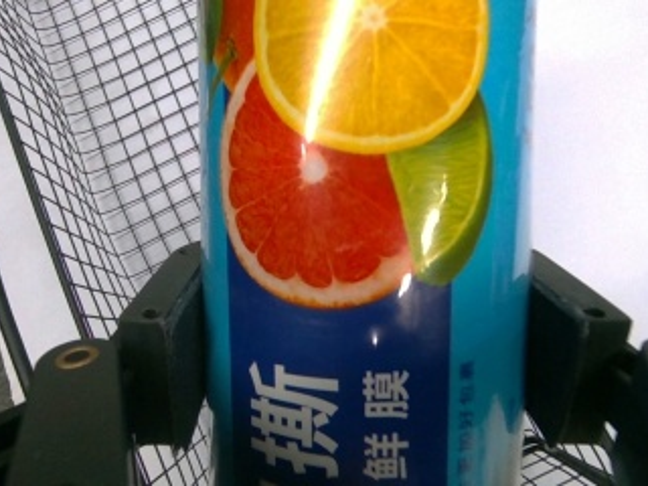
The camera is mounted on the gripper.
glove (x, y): no glove in this image
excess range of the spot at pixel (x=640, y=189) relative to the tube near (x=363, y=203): 176 millimeters
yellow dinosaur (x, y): no yellow dinosaur in view
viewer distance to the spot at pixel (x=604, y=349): 71 millimeters
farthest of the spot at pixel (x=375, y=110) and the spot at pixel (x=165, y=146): the spot at pixel (x=165, y=146)
